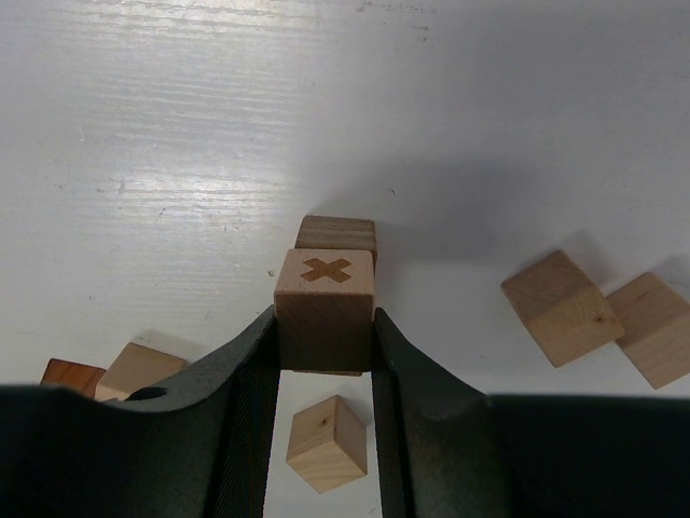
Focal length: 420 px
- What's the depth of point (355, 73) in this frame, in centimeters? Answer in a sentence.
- The depth of point (355, 73) is 15.1 centimeters.
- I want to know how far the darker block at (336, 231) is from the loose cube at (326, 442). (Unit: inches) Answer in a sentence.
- From the darker block at (336, 231) to the loose cube at (326, 442) it is 4.0 inches.
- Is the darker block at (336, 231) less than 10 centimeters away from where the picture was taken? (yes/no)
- no
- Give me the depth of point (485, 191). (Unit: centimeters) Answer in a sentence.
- Point (485, 191) has a depth from the camera of 16.8 centimeters.
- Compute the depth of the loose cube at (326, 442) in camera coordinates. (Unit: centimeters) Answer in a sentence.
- Relative to the camera, the loose cube at (326, 442) sits at a depth of 19.7 centimeters.
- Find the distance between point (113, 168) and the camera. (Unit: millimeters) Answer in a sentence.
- From where the picture was taken, point (113, 168) is about 170 millimeters away.
